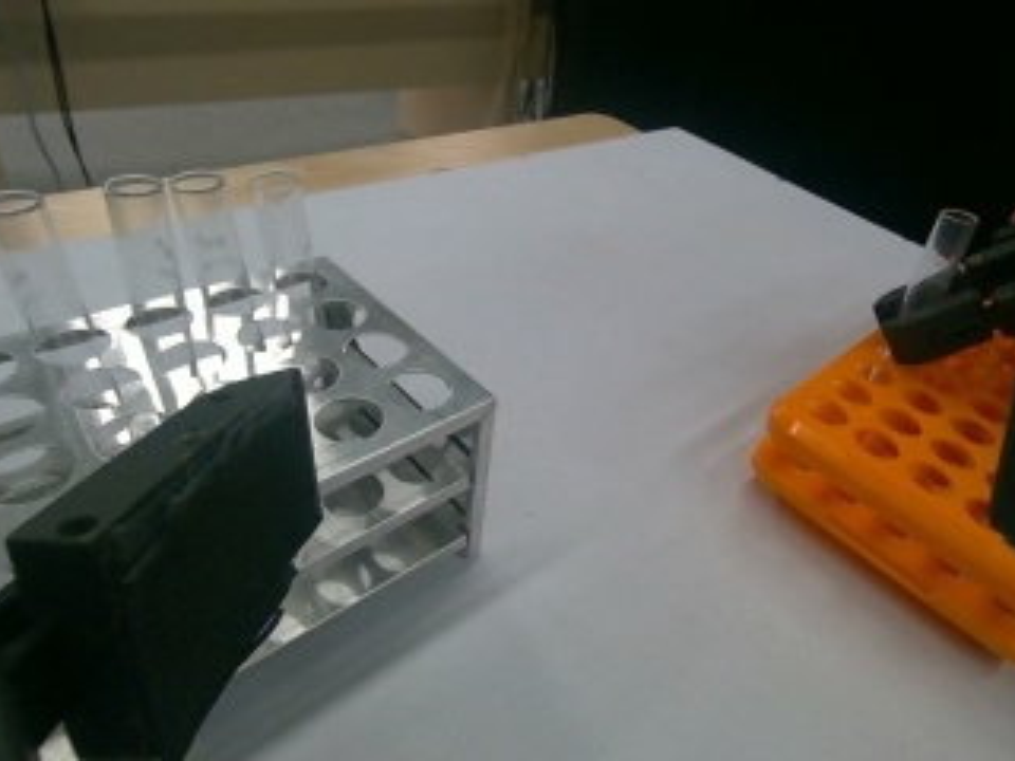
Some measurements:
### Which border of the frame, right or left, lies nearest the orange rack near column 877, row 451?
right

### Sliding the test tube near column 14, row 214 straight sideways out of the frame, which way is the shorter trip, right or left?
left

